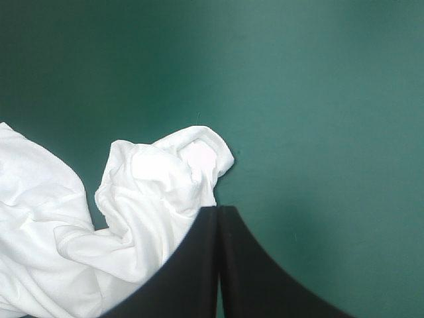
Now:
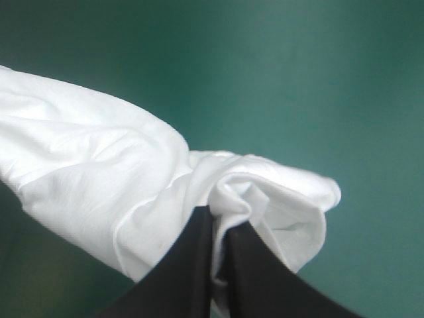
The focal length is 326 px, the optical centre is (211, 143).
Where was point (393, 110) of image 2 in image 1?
[368, 19]
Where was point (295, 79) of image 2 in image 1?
[243, 11]
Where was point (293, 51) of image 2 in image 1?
out of view
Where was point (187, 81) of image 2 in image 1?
[121, 47]
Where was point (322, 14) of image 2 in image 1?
out of view
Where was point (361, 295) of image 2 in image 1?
[360, 251]
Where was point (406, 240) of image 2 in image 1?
[406, 176]
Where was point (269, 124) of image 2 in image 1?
[222, 74]
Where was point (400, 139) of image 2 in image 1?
[381, 53]
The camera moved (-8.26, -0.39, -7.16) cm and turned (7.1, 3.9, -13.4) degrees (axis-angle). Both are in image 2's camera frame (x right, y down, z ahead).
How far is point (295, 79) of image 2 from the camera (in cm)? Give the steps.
Same point in image 1: (243, 11)
Lens distortion: small
Without the rotation = (243, 11) rotated by (-7.1, -3.9, 13.4) degrees = (244, 64)
Shift in x = 244 - 295 = -51 px
Pixels from centre = 244 - 211 = 33 px
Depth = (focal length * move right - pixels from centre * move ahead) / shift = (326 * (-8.26) - 33 * (-7.16)) / (-51) = (-2692.76 - (-236.28)) / (-51) = -2456.48 / (-51) = 48.2 cm
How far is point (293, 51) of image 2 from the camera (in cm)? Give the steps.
Same point in image 1: out of view, so can't triangulate
Depth: about 49.5 cm
